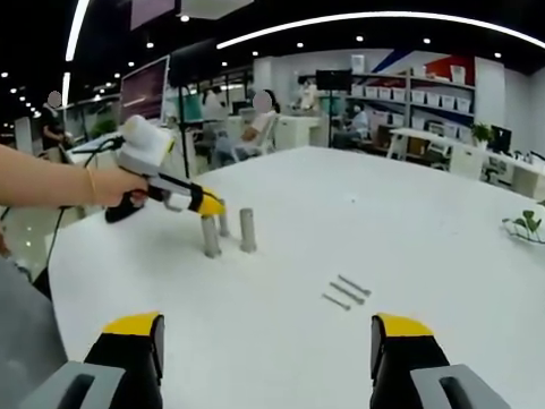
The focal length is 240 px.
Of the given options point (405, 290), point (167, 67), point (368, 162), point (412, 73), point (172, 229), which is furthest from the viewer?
point (412, 73)

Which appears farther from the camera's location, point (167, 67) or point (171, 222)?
point (167, 67)

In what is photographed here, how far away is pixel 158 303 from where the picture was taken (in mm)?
254

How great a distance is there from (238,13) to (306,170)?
4.44m

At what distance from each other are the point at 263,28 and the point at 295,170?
15.826ft

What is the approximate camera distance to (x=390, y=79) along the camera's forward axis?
4.36 metres

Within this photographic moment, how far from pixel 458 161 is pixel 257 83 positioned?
17.201 feet

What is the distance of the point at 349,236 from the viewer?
1.316 ft

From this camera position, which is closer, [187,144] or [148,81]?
[148,81]

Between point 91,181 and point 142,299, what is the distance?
0.17 meters

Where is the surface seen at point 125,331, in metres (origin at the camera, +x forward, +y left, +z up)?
(0.105, 0.085, -0.073)

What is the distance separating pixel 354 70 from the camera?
15.430ft

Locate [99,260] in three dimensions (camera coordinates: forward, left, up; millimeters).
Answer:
(324, 295, -94)

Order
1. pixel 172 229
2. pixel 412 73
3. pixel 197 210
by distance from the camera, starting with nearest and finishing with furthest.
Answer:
pixel 197 210 < pixel 172 229 < pixel 412 73

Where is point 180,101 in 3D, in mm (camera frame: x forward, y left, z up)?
(1787, 762, 878)

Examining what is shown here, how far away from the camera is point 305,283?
0.29 m

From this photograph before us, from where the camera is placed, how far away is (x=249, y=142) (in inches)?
92.67

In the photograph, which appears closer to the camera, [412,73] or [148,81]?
[148,81]

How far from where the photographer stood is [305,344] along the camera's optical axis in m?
0.21

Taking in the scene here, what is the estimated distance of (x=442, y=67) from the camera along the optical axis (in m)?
3.56

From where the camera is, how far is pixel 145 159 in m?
0.28

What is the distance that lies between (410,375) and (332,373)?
0.409ft

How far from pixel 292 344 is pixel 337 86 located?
4.16 meters
